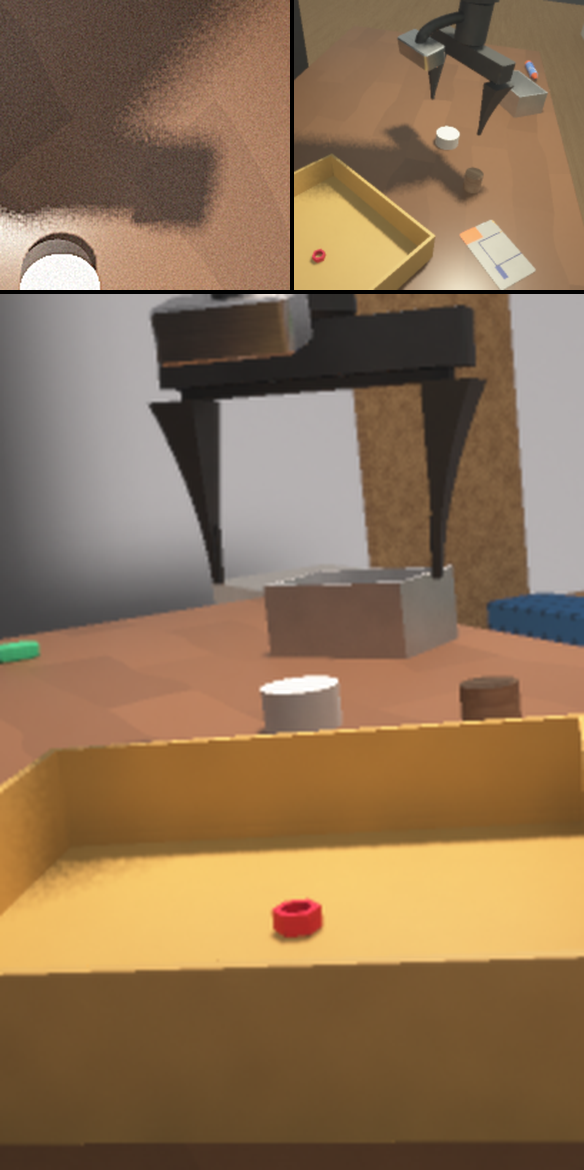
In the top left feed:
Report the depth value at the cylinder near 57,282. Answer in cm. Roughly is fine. Approximately 15 centimeters.
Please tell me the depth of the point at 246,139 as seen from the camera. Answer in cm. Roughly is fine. Approximately 21 centimeters.
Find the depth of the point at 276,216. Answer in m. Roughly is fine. Approximately 0.22 meters.
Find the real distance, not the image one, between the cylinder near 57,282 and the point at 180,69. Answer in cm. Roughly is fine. Approximately 13 centimeters.
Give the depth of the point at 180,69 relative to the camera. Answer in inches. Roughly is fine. Approximately 7 inches.
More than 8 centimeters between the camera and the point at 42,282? Yes.
